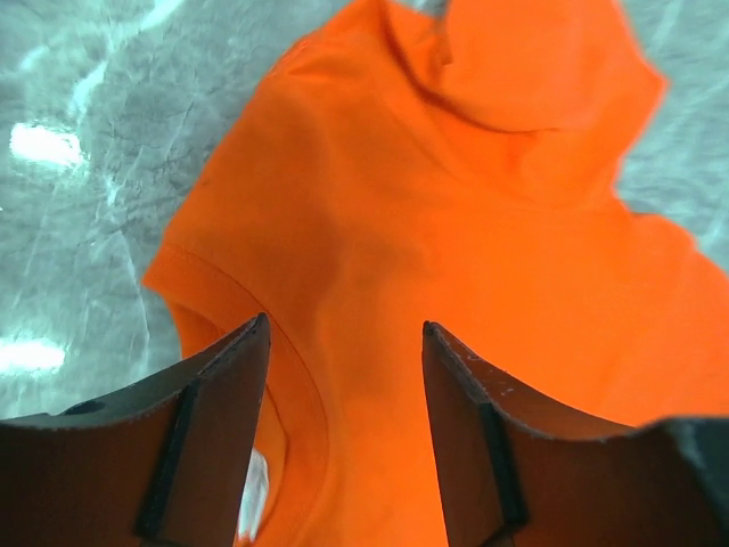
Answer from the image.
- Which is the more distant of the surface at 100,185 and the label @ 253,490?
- The label @ 253,490.
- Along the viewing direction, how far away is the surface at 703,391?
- 38.2 cm.
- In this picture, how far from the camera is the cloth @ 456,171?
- 21.9 cm.
